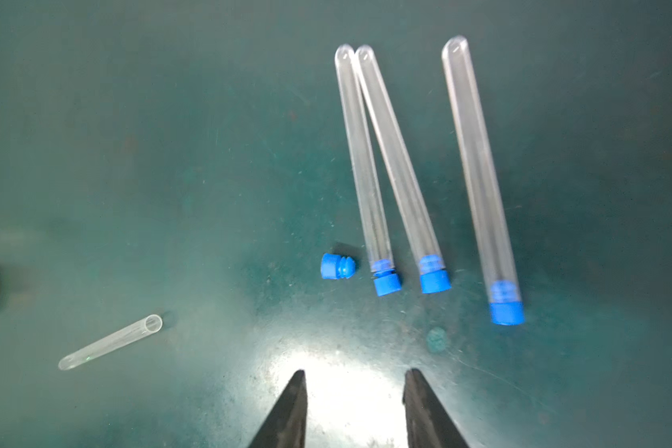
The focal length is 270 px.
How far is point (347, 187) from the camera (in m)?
0.19
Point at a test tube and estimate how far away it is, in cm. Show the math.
Location: (493, 242)
Opposite edges: (452, 38), (509, 324)
Size in the image = sqrt((509 - 452)^2 + (324 - 38)^2) = 292 px
True size: about 16.5 cm
Distance from the camera = focal length * true size / size in the image = 270 * 16.5 / 292 = 15.3 cm
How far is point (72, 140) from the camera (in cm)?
32.3
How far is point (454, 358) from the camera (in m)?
0.16
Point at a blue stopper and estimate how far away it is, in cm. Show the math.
Location: (339, 267)
Opposite edges: (321, 266), (355, 266)
Size in the image = 355 - 321 = 34 px
True size: about 2.3 cm
Distance from the camera = focal length * true size / size in the image = 270 * 2.3 / 34 = 18.3 cm
